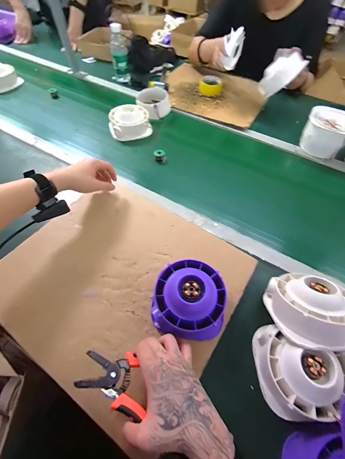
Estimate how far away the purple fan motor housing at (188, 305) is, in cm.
40.1
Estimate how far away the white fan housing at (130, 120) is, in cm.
76.3
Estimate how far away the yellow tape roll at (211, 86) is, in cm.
93.6
